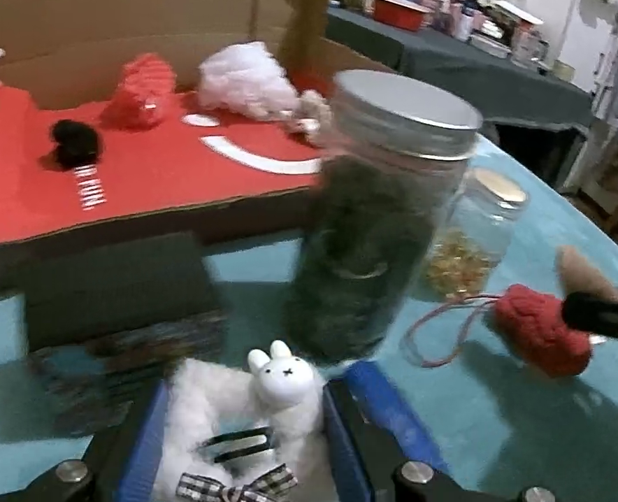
Work out how far the cardboard box located at (130, 189) is from the black box located at (120, 290). (Unit: cm) Number only.
16.7
Work out how far the cluttered side table located at (472, 55) is from the white fluffy hair clip located at (242, 448). (Unit: cm) Number only.
117.6
Work out how far the spot at (187, 465) is from the black pompom located at (70, 144). (Unit: cm) Number only.
25.6
